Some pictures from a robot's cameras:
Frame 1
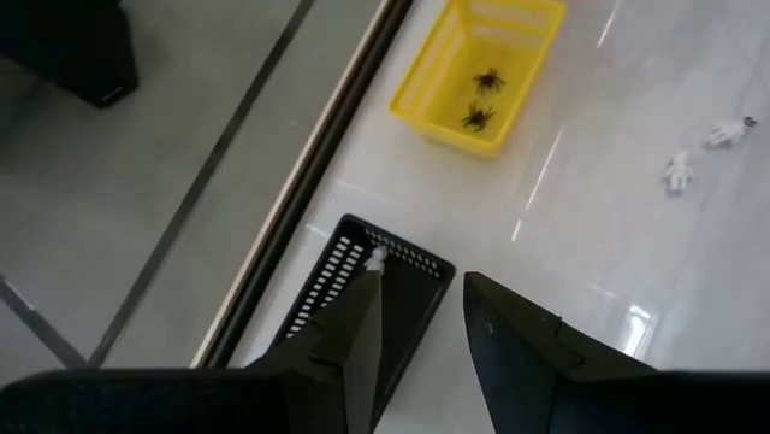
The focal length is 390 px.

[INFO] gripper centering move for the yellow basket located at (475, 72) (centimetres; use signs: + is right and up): 8.0, 6.2
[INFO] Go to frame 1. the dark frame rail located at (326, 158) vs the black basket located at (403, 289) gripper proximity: black basket
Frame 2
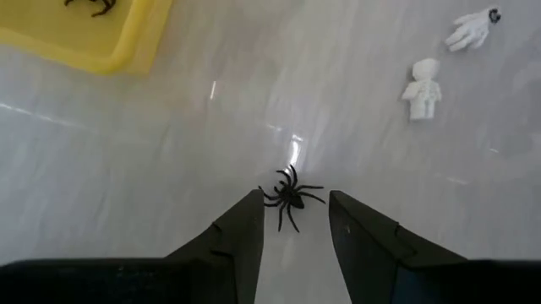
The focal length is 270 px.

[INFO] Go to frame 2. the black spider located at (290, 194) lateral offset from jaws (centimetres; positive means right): -0.1
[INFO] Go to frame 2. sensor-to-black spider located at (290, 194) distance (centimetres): 14.6
